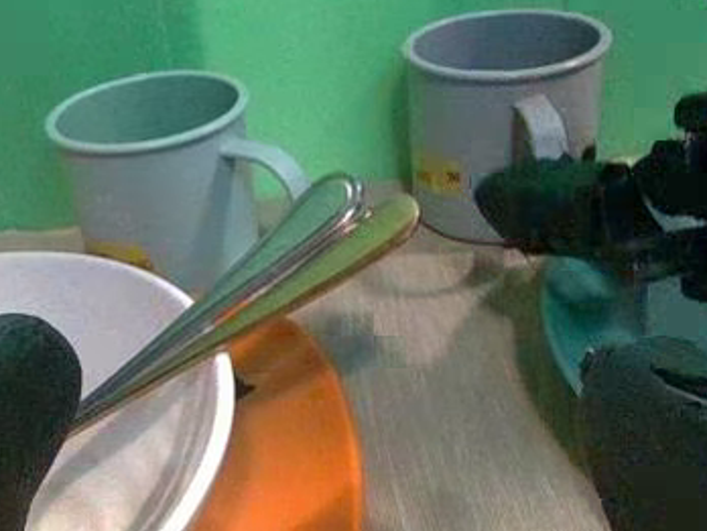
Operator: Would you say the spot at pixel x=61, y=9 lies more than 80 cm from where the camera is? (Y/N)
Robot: N.
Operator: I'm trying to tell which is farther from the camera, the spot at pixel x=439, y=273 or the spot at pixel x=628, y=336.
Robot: Probably the spot at pixel x=439, y=273.
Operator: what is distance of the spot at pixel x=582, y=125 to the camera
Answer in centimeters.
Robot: About 34.2 cm from the camera.
